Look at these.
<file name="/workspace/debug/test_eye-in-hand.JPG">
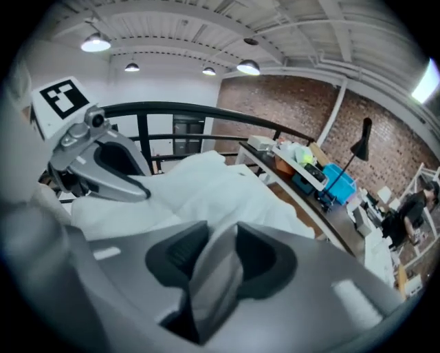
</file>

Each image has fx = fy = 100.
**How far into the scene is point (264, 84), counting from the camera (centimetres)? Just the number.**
262

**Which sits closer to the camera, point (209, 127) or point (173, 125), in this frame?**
point (173, 125)

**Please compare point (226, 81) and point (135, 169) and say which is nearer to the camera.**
point (135, 169)

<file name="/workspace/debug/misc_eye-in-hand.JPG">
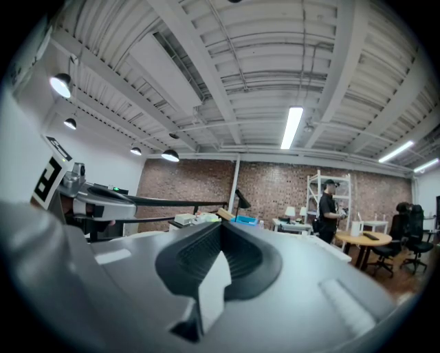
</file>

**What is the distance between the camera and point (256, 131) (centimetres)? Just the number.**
268

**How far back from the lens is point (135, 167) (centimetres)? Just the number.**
486

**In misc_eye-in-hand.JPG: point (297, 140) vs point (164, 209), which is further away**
point (164, 209)

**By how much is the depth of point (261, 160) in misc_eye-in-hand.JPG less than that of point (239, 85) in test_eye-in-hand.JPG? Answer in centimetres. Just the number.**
54

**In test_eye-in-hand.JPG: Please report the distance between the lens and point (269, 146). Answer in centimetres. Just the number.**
83

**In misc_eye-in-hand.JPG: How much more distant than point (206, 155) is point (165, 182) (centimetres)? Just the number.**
59

